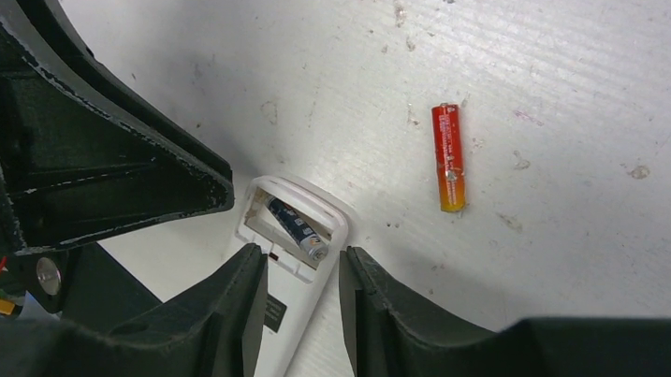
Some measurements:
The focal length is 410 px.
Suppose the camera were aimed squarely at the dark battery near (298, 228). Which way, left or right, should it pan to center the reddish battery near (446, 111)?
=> right
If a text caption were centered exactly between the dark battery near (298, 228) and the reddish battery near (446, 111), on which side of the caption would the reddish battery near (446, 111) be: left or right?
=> right
